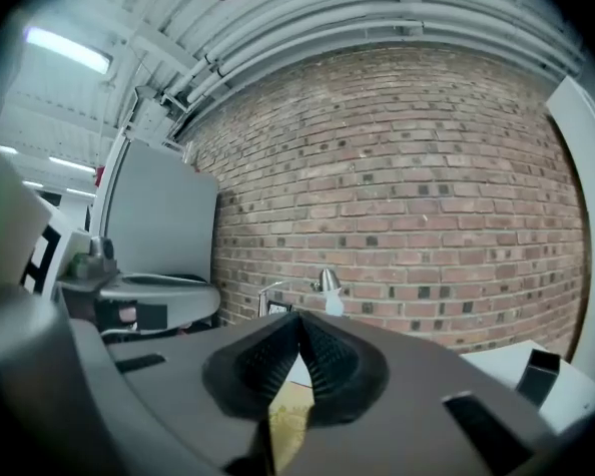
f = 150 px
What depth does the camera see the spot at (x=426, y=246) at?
It's roughly 40.8 centimetres from the lens.
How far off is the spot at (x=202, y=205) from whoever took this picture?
Roughly 68.2 centimetres from the viewpoint.
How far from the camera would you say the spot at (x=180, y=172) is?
Maybe 55.9 centimetres.
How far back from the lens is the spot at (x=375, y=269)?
It's 47.5 centimetres away.
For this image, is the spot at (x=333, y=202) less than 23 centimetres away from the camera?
nope
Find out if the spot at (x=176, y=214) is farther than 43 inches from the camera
nope
